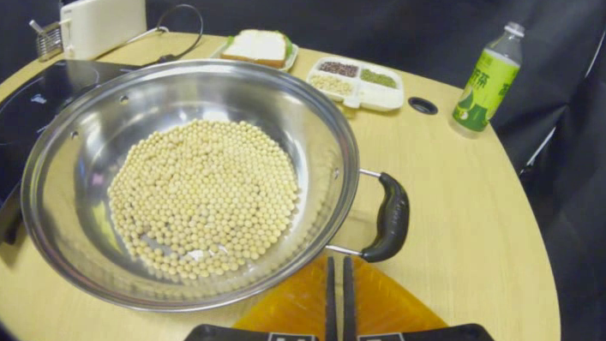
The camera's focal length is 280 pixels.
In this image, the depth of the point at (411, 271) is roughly 204 millimeters.
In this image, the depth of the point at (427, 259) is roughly 213 millimeters.
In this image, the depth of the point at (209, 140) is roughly 255 millimeters.
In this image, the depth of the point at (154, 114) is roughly 255 millimeters.
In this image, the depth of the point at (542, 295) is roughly 173 millimeters.
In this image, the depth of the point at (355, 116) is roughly 370 millimeters.
